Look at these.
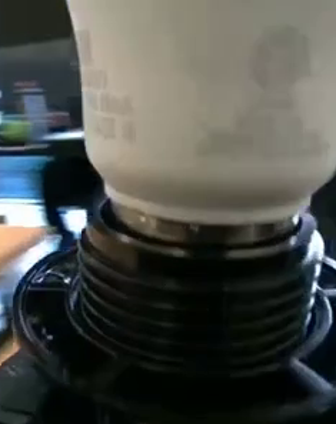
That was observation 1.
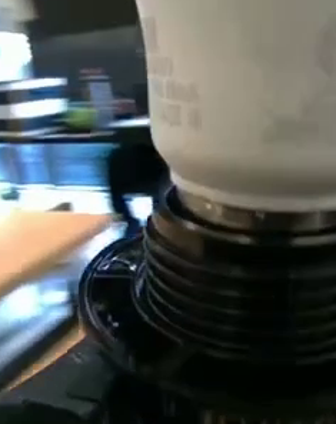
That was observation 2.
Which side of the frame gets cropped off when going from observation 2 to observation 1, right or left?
Left.
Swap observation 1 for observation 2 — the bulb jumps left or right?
Right.
